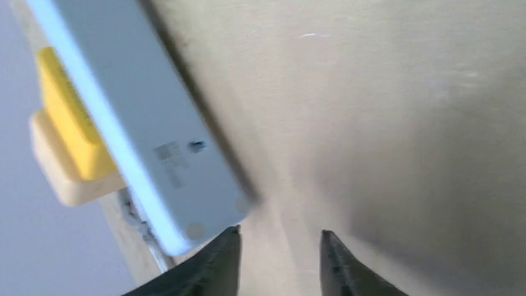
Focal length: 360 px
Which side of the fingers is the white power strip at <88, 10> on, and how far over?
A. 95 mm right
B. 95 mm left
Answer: B
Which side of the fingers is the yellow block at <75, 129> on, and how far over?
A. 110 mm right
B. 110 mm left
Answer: B
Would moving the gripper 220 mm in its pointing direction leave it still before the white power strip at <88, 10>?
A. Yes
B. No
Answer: B
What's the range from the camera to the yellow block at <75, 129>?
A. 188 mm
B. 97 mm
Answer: A
